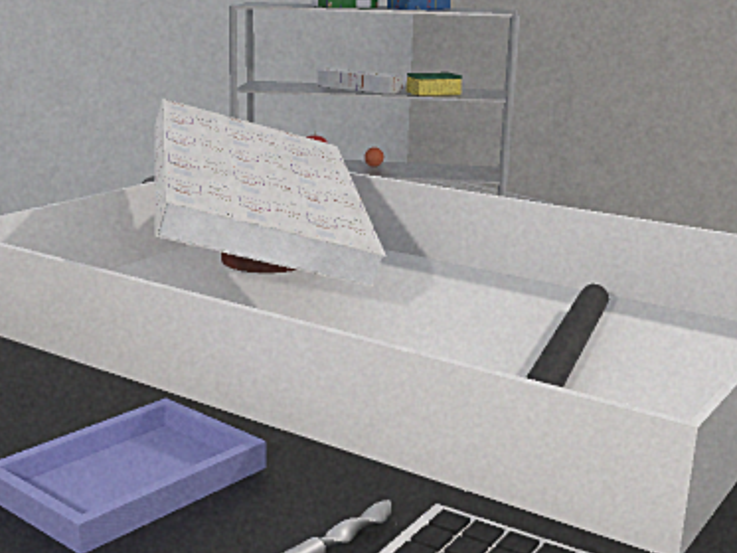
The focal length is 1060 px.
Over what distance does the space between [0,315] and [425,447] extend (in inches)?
15.00

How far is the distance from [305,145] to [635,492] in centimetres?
52.1

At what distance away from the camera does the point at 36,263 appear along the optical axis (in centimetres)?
77.2

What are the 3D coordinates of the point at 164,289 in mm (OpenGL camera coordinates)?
(-136, -9, -703)

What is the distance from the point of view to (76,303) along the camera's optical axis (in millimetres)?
758

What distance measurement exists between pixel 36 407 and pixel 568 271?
498mm

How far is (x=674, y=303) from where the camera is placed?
0.923 metres

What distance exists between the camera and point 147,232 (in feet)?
3.343

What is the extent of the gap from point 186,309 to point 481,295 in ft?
1.087

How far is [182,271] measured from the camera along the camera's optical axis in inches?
38.82

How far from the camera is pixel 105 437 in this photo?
0.630 metres

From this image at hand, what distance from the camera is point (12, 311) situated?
0.802 m

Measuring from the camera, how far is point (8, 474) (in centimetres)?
56.7

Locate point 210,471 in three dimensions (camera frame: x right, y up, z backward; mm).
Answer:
(-88, -109, -586)

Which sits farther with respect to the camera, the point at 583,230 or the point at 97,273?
the point at 583,230

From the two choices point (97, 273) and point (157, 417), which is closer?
point (157, 417)

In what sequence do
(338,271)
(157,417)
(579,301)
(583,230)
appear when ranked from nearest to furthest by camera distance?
(157,417) < (338,271) < (579,301) < (583,230)
